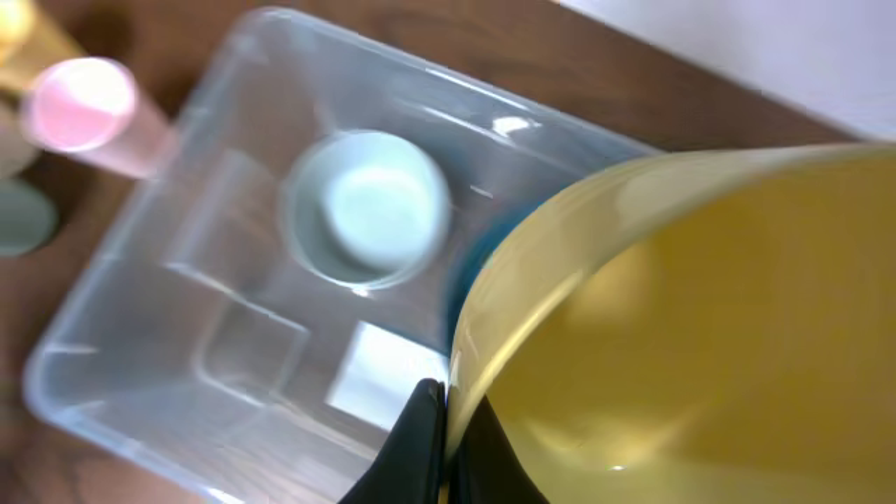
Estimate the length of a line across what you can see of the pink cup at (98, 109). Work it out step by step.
Physical span ≈ 7.8 cm
Edge pixels: (82, 159), (114, 62)
Span in the image = √((114 - 82)² + (159 - 62)²) = 102 px
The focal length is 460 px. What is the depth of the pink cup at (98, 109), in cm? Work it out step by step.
Depth = focal length × physical span / span in the image = 460 × 7.8 / 102 = 35.2 cm
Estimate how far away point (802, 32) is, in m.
0.349
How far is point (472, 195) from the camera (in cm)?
40.2
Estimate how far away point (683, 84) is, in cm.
42.9
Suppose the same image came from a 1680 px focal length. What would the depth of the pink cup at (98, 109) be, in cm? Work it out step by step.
Depth = focal length × physical span / span in the image = 1680 × 7.8 / 102 = 128.5 cm
